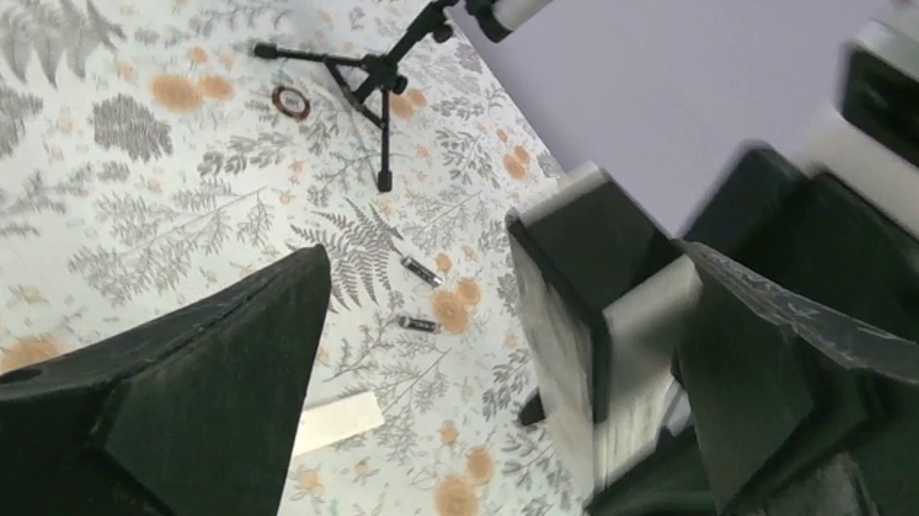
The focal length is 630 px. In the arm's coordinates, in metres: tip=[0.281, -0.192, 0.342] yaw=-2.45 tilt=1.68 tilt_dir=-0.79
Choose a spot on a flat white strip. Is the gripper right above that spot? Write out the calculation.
Flat white strip: at (338, 419)
Going straight down, the gripper lands: below the image
Gap right in the image ≈ 0.121 m
Gap up in the image ≈ 0.126 m
Image right, in the arm's axes = (cos(yaw), sin(yaw)) = (cos(-2.45), sin(-2.45)) = (-0.770, -0.638)
Image up, in the arm's axes = (-sin(yaw), cos(yaw)) = (0.638, -0.770)
Move = gap right × image right + gap up × image up = 0.121 × (-0.770, -0.638) + 0.126 × (0.638, -0.770) = (-0.013, -0.174) m
Goal = tip + move = (0.281, -0.192) + (-0.013, -0.174) = (0.268, -0.366) m
Distance to move = √((-0.013)² + (-0.174)²) = 0.174 m
Lined up (within 0.02 m)? 0.174 ≥ 0.02, so no
